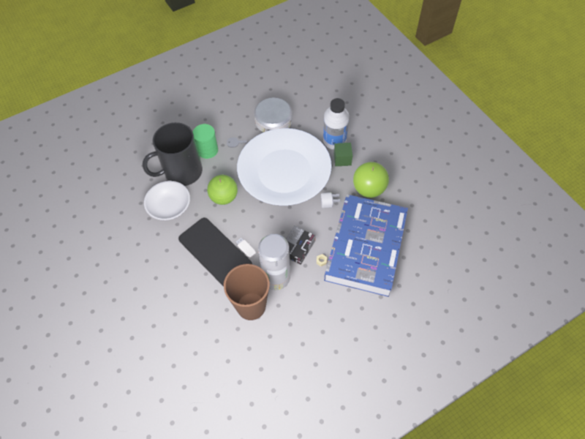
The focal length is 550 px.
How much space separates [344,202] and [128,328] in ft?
1.58

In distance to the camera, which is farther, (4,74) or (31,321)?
(4,74)

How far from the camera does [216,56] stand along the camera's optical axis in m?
1.37

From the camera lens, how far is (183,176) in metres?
1.15

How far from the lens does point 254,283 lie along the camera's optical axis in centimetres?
101.4

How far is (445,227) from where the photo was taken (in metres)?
1.11

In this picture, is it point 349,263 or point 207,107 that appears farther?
point 207,107

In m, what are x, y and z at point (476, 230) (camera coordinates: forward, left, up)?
(1.110, -0.370, -0.023)

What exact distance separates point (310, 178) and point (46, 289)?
56.9 cm

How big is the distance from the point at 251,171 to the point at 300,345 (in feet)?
1.28

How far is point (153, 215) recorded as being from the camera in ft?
3.67

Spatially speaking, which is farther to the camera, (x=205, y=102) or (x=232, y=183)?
(x=205, y=102)

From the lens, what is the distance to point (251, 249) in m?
1.09

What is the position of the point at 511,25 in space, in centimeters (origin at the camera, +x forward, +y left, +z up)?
(262.7, -104.3, 92.5)

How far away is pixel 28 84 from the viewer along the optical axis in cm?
249.0

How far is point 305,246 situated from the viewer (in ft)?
3.51

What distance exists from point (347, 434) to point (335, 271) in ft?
0.94

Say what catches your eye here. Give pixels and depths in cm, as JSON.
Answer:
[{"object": "block", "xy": [343, 154], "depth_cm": 116.6}, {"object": "cylinder", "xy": [205, 141], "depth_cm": 116.0}, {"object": "charger", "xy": [328, 200], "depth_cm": 112.0}, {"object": "bowl", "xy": [167, 200], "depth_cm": 115.3}]
